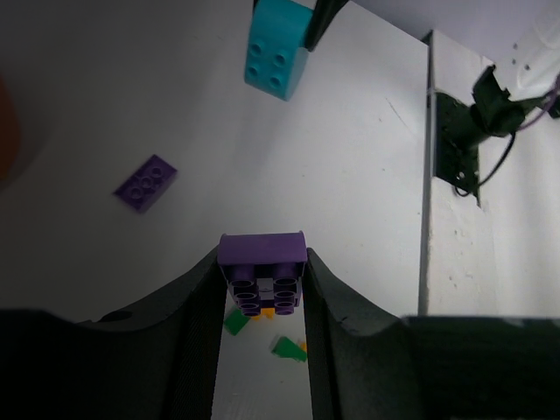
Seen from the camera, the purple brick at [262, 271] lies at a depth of 12.3 cm.
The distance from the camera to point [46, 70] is 38.1 cm.
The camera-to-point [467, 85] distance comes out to 68.9 cm.
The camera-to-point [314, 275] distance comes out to 10.8 cm.
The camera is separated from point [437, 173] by 54.7 cm.
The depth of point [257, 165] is 43.6 cm.
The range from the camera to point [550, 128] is 77.2 cm.
